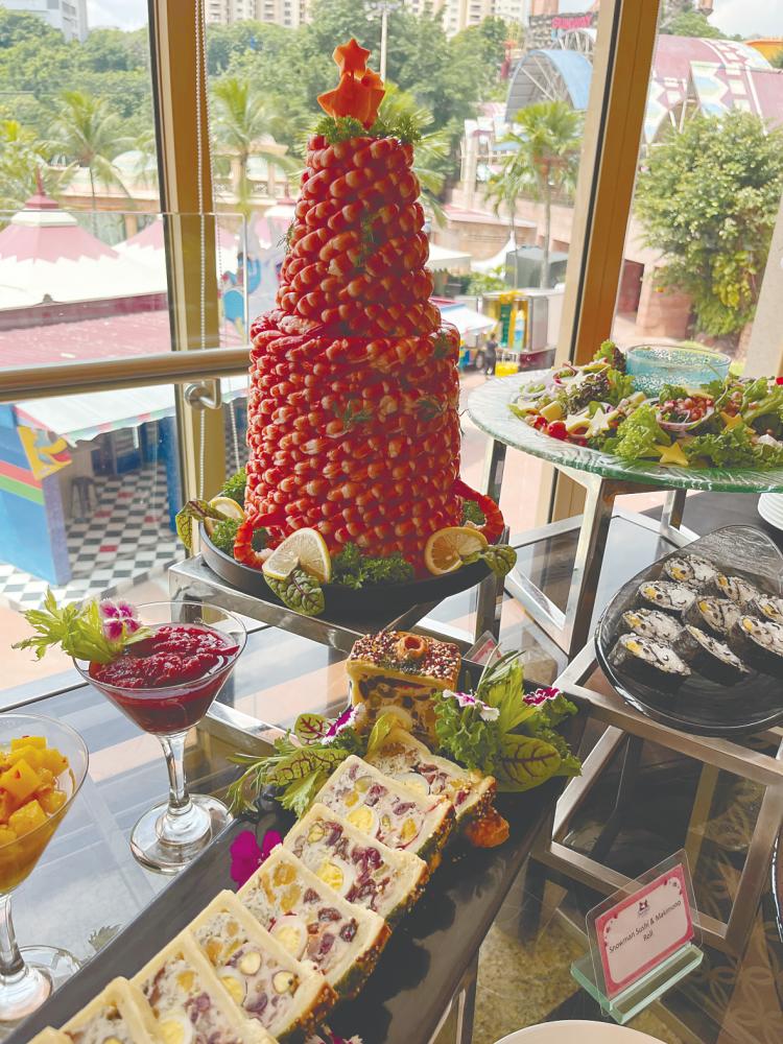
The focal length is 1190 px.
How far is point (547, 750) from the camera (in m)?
0.823
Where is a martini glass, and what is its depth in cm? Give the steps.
Location: (172, 727)
Edge pixels: (170, 873), (181, 601)
Span in pixels = √((181 − 170)² + (873 − 601)²) = 272 px
Physical span ≈ 20.1 cm
Distance = focal length × physical span ÷ span in pixels = 1190 × 20.1 ÷ 272 = 87.9 cm
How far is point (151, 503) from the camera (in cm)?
119.4
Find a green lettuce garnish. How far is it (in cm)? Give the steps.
Location: (506, 729)
Edge pixels: (436, 694), (580, 765)
Span in pixels = √((580 − 436)² + (765 − 694)²) = 161 px
Physical span ≈ 11.1 cm
Distance = focal length × physical span ÷ span in pixels = 1190 × 11.1 ÷ 161 = 82.0 cm
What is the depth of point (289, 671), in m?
1.215
